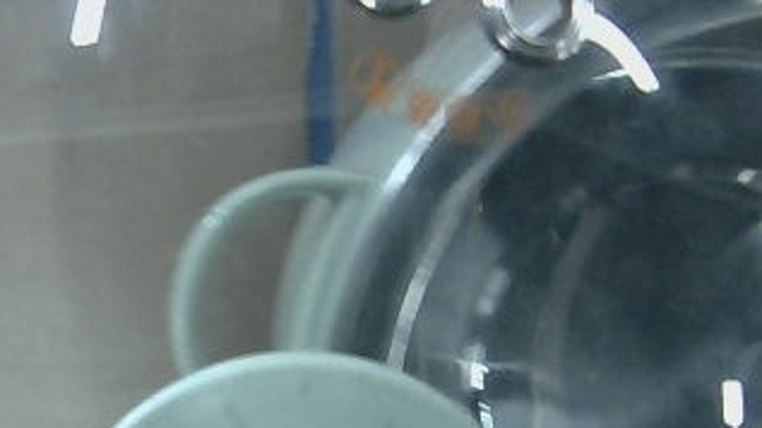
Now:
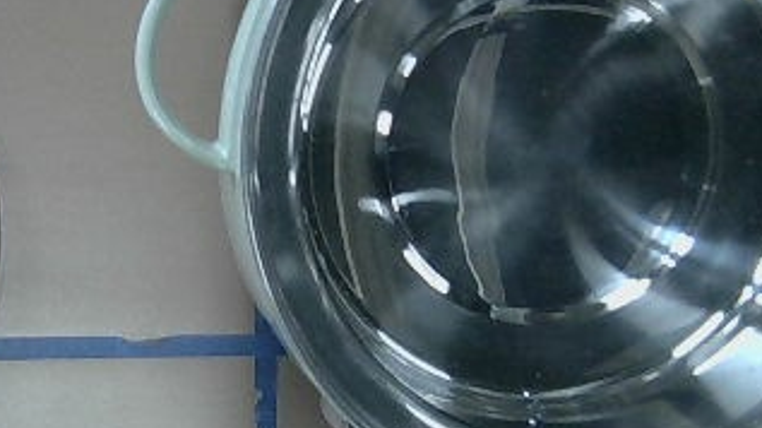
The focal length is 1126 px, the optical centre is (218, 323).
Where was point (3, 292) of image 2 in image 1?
out of view
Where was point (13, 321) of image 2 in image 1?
out of view
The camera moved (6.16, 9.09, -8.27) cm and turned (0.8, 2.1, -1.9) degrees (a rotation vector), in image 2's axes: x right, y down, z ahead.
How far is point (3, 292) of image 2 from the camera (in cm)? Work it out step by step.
Match in image 1: out of view, so can't triangulate
Depth ≈ 48.1 cm
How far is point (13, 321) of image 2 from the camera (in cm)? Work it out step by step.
Match in image 1: out of view, so can't triangulate
Depth ≈ 48.3 cm
